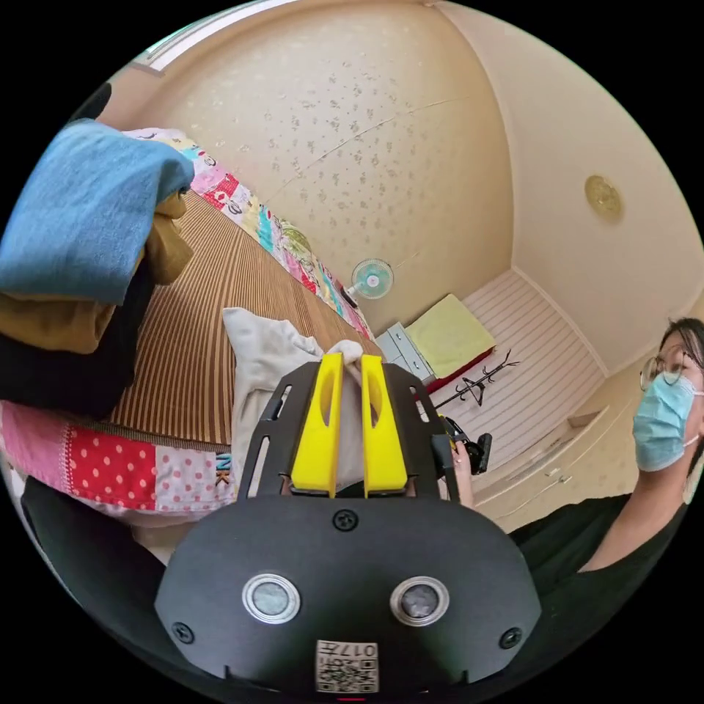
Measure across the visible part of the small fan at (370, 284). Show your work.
True size ≈ 38.5 cm
Endpoints: (352, 273), (385, 294)
Size in the image = √((385 - 352)² + (294 - 273)²) = 39 px
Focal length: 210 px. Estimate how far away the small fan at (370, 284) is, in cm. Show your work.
Depth = focal length · true size / size in the image = 210 · 38.5 / 39 = 207.3 cm
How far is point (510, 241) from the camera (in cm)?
237.9
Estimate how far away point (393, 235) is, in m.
1.924
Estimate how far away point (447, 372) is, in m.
2.634
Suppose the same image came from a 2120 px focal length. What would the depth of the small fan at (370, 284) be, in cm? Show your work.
Depth = focal length · true size / size in the image = 2120 · 38.5 / 39 = 2092.8 cm
